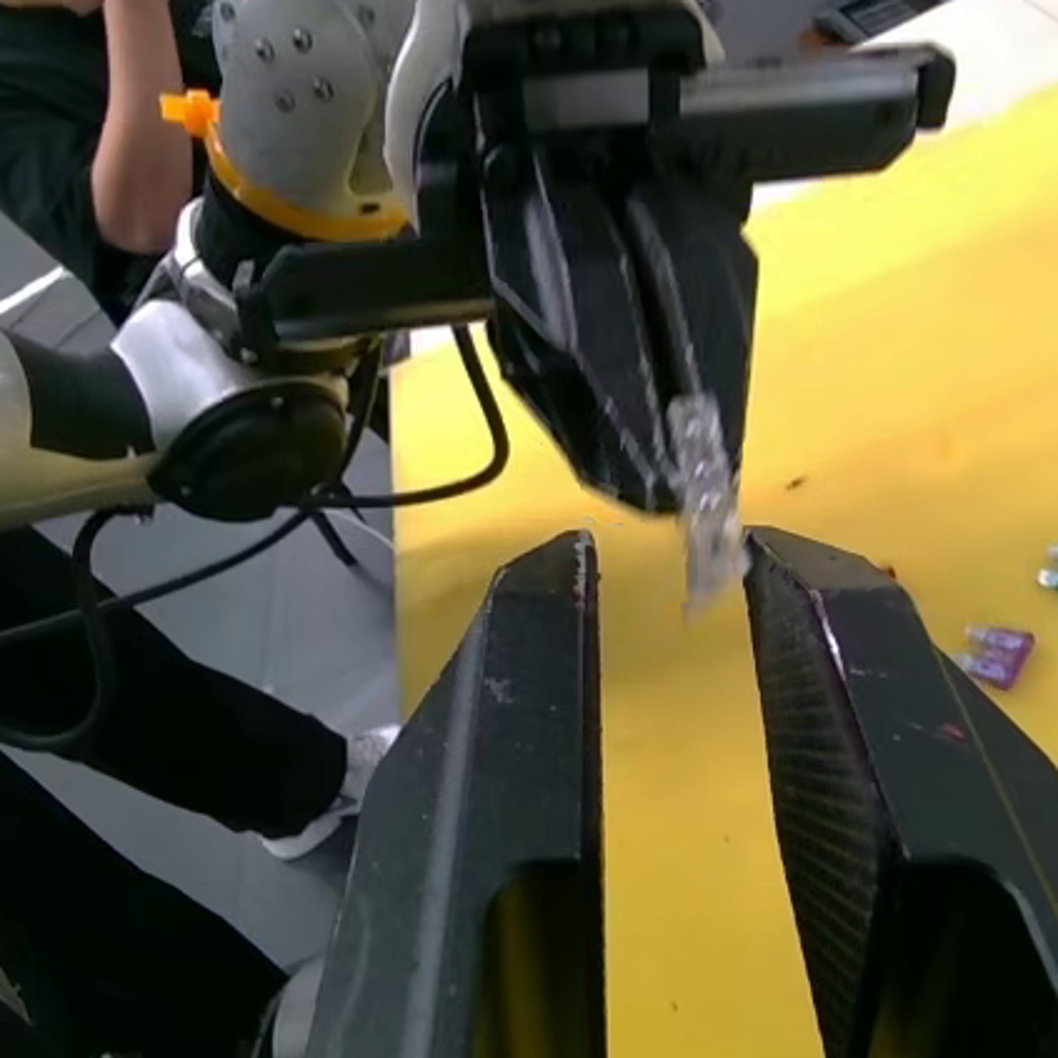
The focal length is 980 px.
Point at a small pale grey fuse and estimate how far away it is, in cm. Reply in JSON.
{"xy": [704, 496], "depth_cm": 9.6}
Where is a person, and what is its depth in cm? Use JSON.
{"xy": [33, 33], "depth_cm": 96.0}
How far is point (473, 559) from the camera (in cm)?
39.9
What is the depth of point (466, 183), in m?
0.150
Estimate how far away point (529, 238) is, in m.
0.136
